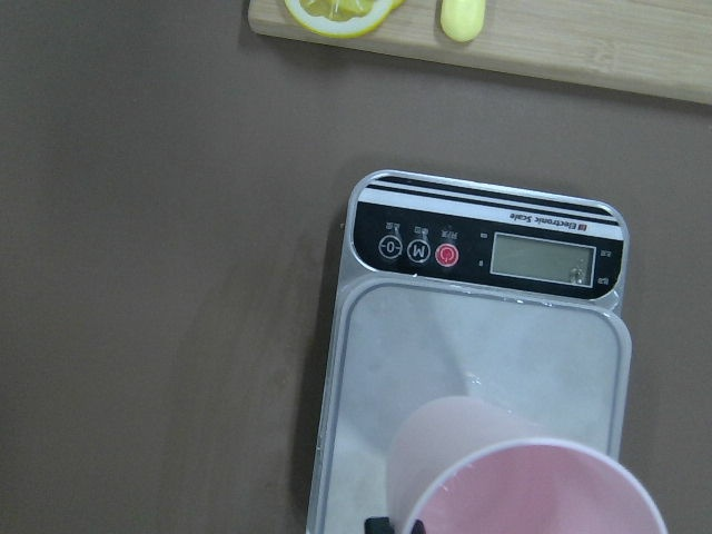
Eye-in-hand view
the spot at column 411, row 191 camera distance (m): 0.26
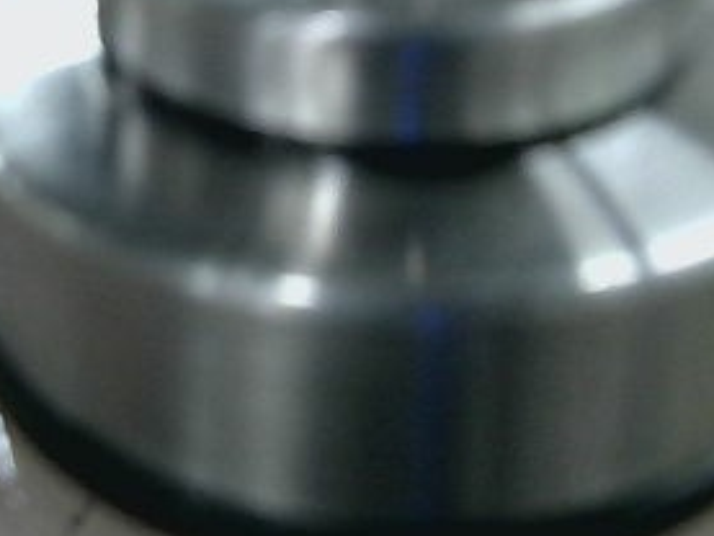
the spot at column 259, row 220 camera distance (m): 0.22
